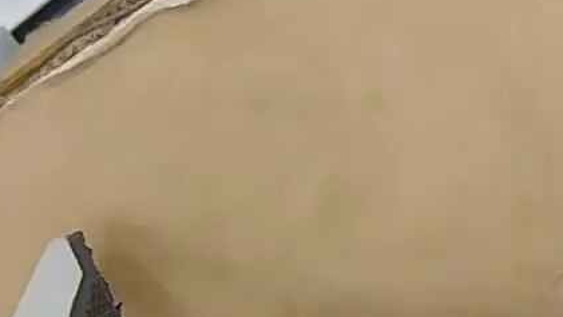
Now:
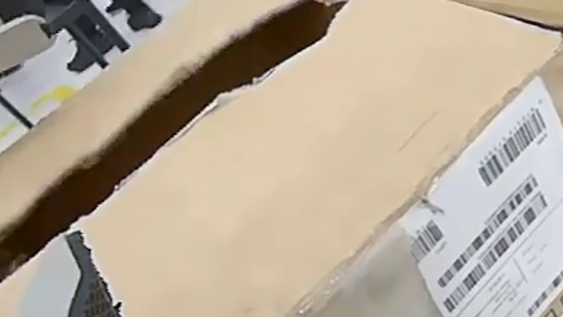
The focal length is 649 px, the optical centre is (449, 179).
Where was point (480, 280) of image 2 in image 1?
out of view
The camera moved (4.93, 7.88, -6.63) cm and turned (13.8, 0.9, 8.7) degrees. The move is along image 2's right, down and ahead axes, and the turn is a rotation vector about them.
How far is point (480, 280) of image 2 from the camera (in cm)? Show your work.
Match in image 1: out of view, so can't triangulate
Depth by eye ≈ 25.3 cm
